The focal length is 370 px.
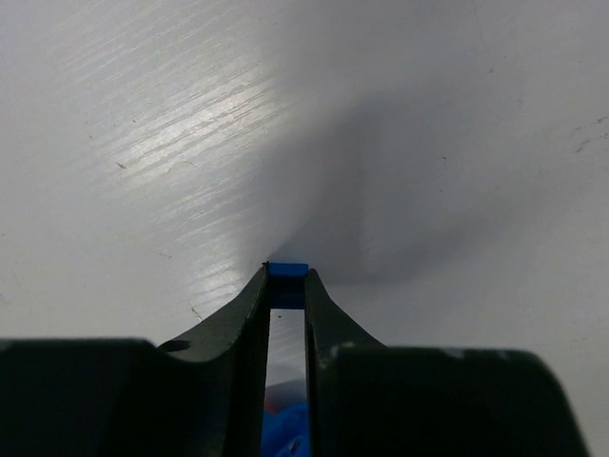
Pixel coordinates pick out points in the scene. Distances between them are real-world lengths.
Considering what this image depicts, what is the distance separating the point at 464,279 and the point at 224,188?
0.102m

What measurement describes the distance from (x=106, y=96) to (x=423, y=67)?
0.108 metres

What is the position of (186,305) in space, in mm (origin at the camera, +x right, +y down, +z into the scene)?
(-49, 31, 156)

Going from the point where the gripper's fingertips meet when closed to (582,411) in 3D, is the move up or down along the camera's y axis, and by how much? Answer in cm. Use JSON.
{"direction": "down", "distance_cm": 6.9}

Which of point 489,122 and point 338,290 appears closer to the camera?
point 489,122

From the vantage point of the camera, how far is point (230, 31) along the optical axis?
0.390ft

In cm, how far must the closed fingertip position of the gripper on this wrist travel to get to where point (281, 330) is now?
2.8

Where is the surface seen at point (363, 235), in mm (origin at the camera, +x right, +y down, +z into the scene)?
(23, 2, 144)

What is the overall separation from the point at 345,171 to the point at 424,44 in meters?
0.048

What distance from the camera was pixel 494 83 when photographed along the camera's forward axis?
0.124 meters

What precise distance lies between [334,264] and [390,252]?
0.023m

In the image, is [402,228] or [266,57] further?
[402,228]

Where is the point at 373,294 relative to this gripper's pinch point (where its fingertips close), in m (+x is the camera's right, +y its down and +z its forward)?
(0.035, 0.009, 0.004)

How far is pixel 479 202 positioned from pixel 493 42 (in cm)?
5.4

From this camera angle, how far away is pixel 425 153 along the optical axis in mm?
133

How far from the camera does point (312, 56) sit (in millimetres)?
121

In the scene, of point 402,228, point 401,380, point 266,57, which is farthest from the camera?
point 402,228

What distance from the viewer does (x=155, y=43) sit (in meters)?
0.120

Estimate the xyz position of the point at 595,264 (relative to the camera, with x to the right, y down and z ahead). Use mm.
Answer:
(118, 13, 148)

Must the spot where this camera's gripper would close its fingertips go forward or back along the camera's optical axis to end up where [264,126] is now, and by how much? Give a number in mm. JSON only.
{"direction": "back", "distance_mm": 20}

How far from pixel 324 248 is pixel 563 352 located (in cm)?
11.9

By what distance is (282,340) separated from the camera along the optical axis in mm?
162

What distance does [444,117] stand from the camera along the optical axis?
12.8cm

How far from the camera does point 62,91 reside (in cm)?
12.5

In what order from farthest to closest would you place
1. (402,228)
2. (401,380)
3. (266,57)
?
(402,228) → (266,57) → (401,380)

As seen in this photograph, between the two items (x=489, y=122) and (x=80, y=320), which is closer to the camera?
(x=489, y=122)

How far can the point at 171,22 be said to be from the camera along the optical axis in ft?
0.387
